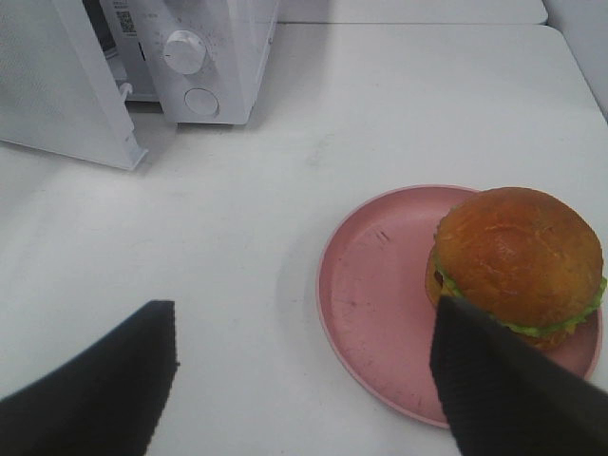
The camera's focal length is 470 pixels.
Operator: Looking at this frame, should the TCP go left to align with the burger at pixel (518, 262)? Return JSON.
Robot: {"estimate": false}
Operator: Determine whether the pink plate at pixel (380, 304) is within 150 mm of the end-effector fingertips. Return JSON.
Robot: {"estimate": false}
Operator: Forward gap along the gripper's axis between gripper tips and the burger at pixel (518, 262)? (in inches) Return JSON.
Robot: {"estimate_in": 6.4}
